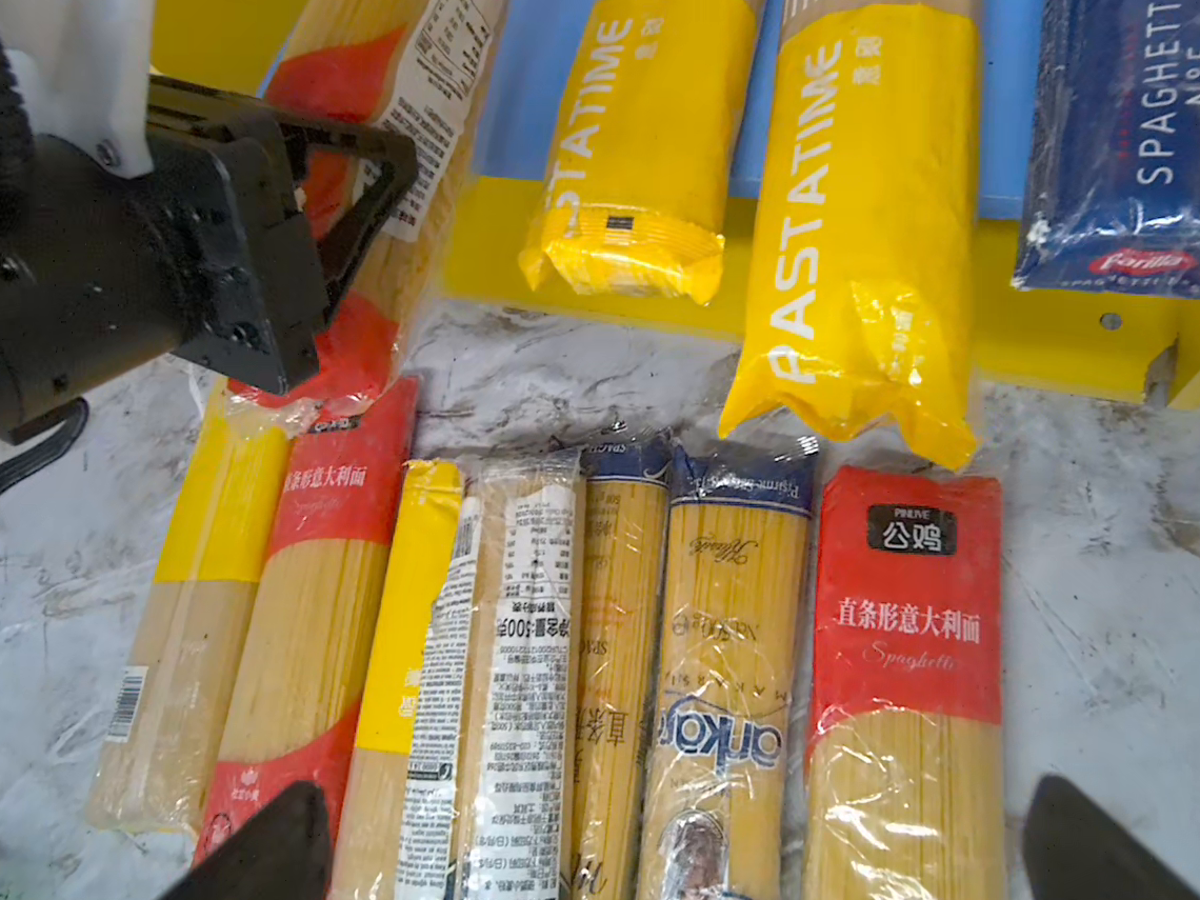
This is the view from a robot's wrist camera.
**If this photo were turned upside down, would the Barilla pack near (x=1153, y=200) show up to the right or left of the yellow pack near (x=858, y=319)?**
left

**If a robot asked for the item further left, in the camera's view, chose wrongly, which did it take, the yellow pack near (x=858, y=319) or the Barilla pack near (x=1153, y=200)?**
the Barilla pack

